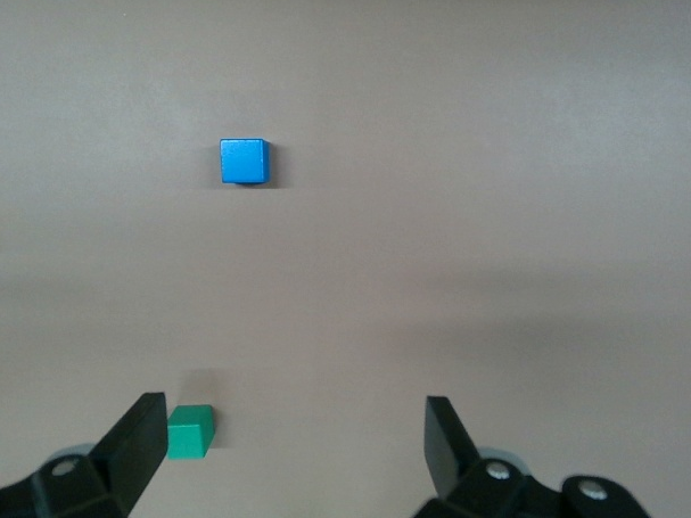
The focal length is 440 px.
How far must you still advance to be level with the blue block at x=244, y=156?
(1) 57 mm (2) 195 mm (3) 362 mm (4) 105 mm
3
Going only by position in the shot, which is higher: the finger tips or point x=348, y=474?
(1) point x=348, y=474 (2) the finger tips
2
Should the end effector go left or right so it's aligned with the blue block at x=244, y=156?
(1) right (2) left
2
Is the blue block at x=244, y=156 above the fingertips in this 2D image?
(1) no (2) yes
2
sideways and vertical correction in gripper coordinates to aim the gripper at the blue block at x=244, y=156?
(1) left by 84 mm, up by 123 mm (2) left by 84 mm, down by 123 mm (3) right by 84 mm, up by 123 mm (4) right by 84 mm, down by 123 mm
1
